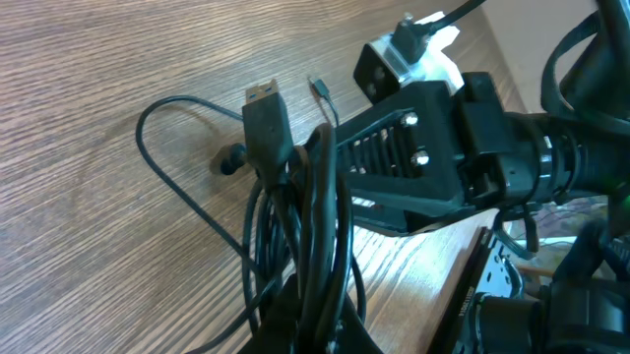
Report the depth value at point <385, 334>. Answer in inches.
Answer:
about 12.0 in
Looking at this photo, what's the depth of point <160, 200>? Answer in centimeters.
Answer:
about 20.6 cm
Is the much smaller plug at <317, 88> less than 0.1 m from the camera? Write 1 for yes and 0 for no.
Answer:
0
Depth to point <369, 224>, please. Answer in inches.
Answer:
about 7.6 in
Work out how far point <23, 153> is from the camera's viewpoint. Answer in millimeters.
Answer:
about 169 mm
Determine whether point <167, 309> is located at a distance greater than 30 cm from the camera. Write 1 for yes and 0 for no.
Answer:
0
